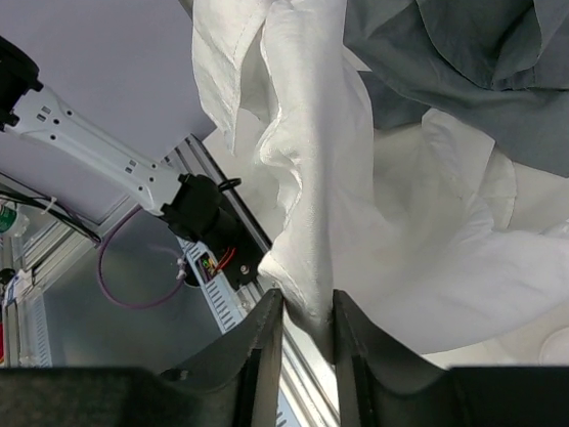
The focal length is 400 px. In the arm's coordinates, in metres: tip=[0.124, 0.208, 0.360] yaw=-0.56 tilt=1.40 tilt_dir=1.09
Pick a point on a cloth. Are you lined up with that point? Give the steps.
Cloth: pixel (440, 49)
Going straight down, the gripper lands at: (306, 295)
Error right in the image ≈ 0.072 m
Error up in the image ≈ 0.383 m
Image right, in the arm's axes = (cos(yaw), sin(yaw)) = (cos(-0.56), sin(-0.56)) = (0.847, -0.531)
Image up, in the arm's axes = (-sin(yaw), cos(yaw)) = (0.531, 0.847)
Move = error right · image right + error up · image up = 0.072 · (0.847, -0.531) + 0.383 · (0.531, 0.847) = (0.264, 0.286) m
Target = tip + move = (0.124, 0.208) + (0.264, 0.286) = (0.388, 0.494) m
Length of the move = √(0.264² + 0.286²) = 0.389 m
Lined up (within 0.02 m)? 0.389 ≥ 0.02, so no
